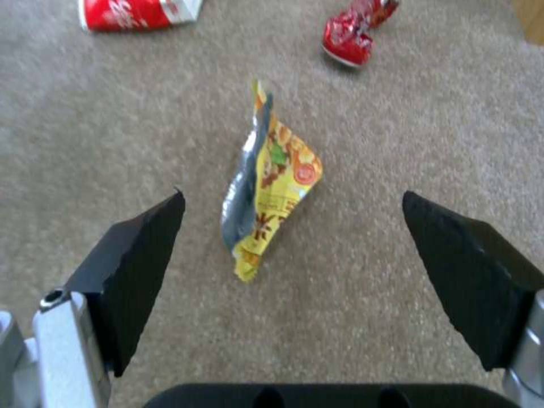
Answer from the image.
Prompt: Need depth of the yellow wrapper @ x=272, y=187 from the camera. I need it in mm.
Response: Around 214 mm.

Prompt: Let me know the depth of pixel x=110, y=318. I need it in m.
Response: Around 0.073 m.

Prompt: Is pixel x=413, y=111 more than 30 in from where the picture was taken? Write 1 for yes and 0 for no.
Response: 0

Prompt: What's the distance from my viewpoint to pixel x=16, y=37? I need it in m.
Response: Around 0.268 m.

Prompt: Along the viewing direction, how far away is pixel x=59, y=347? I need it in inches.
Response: Around 2.4 in.

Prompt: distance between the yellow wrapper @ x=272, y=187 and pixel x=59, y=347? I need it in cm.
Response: Around 16.4 cm.

